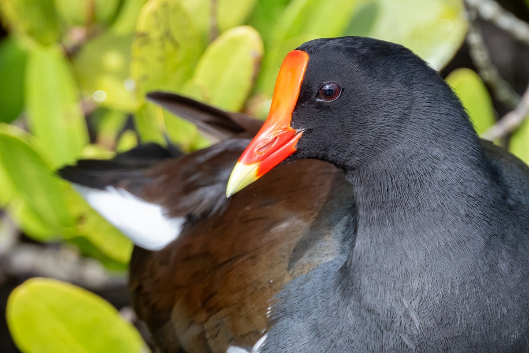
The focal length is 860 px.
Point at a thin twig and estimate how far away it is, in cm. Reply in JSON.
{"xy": [486, 62], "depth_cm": 36.9}
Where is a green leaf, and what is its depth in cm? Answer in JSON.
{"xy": [54, 105], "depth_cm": 33.6}
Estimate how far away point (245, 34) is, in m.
0.319
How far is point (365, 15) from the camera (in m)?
0.341
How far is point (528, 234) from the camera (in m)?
0.229
